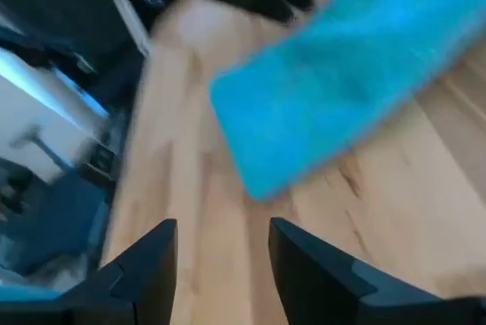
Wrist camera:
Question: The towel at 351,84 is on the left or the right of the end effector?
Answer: Relative to my fingers, the towel at 351,84 is on my right.

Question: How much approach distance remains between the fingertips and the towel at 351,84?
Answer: Projected onto the approach axis, the distance from the fingertips to the towel at 351,84 comes to 14.2 centimetres.

